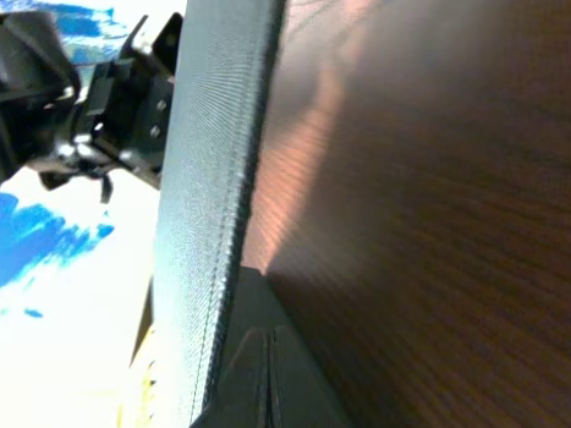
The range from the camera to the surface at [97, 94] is 26.4 cm.
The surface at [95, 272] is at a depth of 121.3 cm.
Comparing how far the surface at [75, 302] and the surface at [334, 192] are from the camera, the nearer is the surface at [334, 192].
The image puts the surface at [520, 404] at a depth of 11.4 cm.
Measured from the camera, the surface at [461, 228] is 14.4 cm away.
